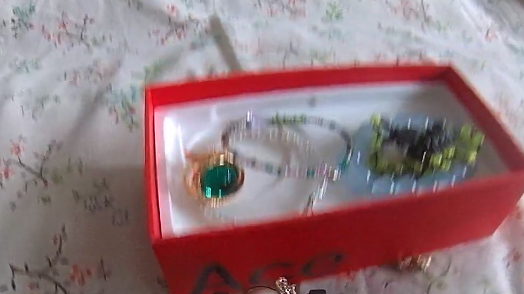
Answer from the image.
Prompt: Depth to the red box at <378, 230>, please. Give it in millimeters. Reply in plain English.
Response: The estimated depth of the red box at <378, 230> from the camera is 163 mm.

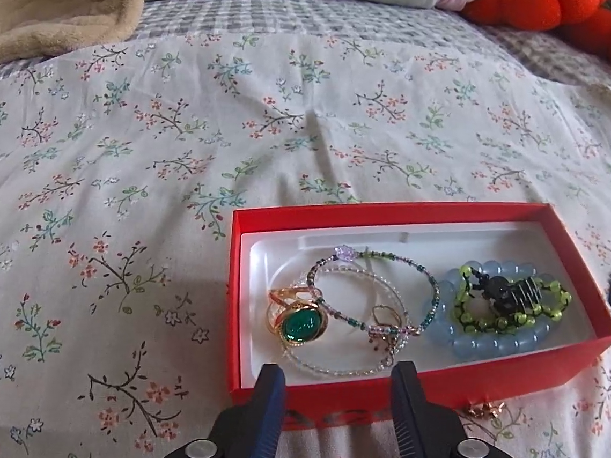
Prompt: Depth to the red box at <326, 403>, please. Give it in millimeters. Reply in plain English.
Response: The estimated depth of the red box at <326, 403> from the camera is 147 mm.

